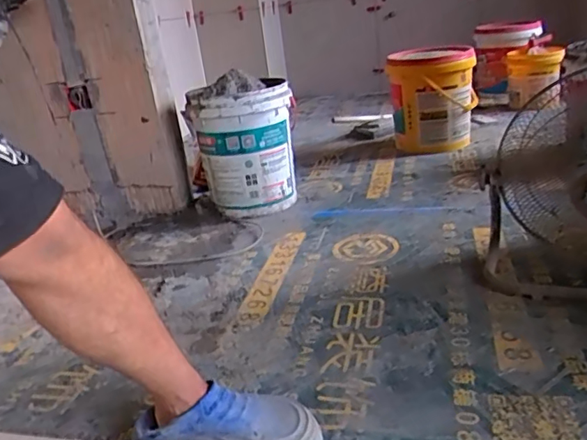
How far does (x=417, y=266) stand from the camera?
121.2 centimetres

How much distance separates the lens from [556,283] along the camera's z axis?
3.686 ft

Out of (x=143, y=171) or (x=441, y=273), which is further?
(x=143, y=171)

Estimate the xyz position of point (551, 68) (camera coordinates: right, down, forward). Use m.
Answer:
(0.851, -0.501, 1.776)

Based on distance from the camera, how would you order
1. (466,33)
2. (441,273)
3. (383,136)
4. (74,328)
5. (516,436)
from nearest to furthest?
(74,328) → (516,436) → (441,273) → (383,136) → (466,33)

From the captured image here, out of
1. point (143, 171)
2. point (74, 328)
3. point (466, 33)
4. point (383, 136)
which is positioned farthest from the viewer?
point (466, 33)

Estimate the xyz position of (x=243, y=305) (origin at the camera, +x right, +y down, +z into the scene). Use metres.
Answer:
(-0.104, 0.179, 1.120)

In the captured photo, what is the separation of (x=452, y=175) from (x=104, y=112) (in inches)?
42.17

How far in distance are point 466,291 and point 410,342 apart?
20.1 cm

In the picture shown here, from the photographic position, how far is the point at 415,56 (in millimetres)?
1864

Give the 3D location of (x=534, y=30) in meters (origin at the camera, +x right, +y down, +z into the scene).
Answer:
(0.964, -0.757, 2.150)

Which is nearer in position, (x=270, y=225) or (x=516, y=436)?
(x=516, y=436)

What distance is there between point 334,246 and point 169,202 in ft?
2.126

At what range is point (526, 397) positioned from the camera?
0.765 m

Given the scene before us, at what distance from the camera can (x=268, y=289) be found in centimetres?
117.8

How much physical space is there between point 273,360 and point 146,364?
1.075ft

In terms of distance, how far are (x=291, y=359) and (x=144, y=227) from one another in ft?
2.665

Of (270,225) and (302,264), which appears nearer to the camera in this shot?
(302,264)

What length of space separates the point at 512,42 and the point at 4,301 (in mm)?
2072

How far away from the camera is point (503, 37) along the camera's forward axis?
2267 mm

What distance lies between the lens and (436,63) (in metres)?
1.729

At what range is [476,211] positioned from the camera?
1.371 m

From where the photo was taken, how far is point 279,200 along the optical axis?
5.210ft
